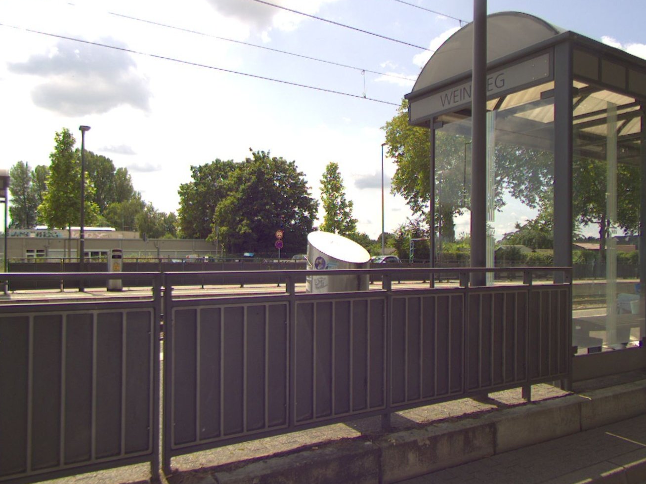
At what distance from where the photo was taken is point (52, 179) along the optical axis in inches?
1093

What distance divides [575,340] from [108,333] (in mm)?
7350

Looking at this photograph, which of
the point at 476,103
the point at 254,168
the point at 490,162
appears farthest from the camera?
the point at 254,168

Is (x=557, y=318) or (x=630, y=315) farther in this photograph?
(x=630, y=315)

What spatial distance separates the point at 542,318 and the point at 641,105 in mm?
2513

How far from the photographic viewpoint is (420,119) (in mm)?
5791

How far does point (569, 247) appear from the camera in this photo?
14.0ft

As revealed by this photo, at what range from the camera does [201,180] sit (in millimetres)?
74158

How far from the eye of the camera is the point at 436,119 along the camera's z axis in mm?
6027

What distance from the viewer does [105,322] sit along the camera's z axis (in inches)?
386

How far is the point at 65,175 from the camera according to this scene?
27553 mm

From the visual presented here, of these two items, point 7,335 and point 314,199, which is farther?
point 314,199

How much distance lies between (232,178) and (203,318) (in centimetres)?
5711

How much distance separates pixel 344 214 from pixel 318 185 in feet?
11.0

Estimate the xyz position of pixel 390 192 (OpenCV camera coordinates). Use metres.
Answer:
(6.12, -4.41, 45.93)

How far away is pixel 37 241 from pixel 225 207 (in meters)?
22.6

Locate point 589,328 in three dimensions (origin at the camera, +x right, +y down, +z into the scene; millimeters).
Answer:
(2286, 719, 4491)

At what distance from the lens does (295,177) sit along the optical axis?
6531 cm

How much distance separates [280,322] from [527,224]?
73.7 meters

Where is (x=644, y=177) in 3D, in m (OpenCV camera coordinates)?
(3.00, -0.59, 4.96)

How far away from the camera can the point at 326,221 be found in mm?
37901

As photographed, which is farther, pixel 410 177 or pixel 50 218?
pixel 410 177

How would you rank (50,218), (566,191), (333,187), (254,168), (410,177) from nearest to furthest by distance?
(566,191)
(50,218)
(333,187)
(410,177)
(254,168)
